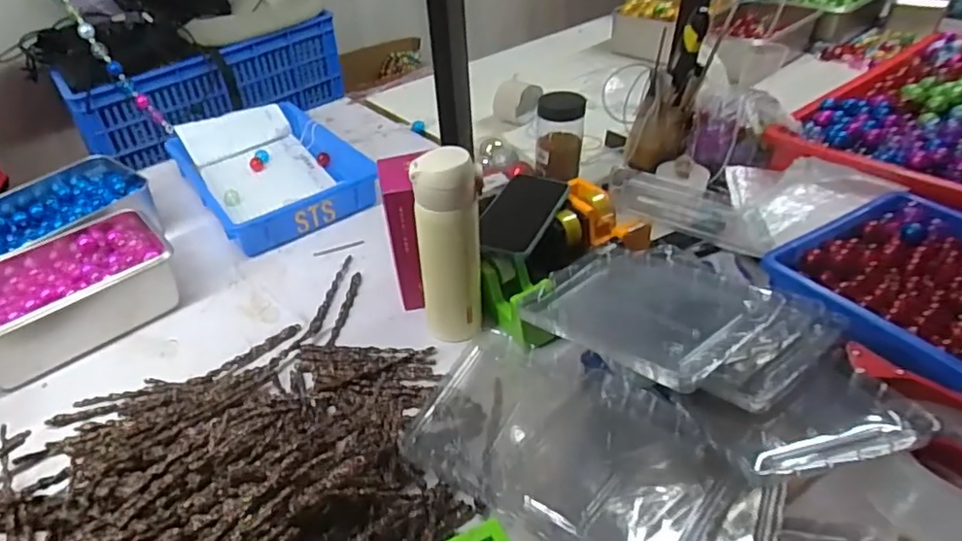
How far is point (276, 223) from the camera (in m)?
0.972
